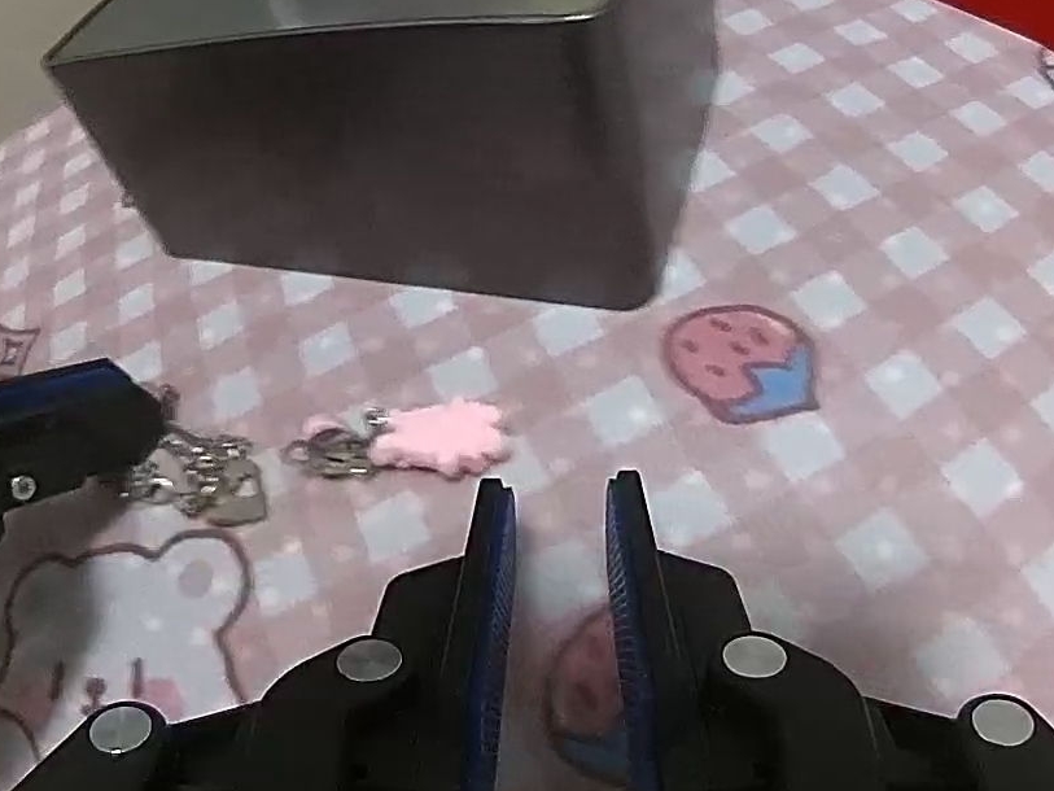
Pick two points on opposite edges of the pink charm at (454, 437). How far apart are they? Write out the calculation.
True size ≈ 2.7 cm
Edge pixels: (370, 454), (500, 429)
Apparent size = sqrt((500 - 370)^2 + (454 - 429)^2) = 132 px
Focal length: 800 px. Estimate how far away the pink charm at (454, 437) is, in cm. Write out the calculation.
Distance = focal length * true size / apparent size = 800 * 2.7 / 132 = 16.4 cm
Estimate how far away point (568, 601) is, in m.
0.13
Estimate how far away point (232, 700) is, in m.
0.13
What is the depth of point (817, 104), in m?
0.20
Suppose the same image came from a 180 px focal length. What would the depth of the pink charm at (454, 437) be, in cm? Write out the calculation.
Distance = focal length * true size / apparent size = 180 * 2.7 / 132 = 3.7 cm
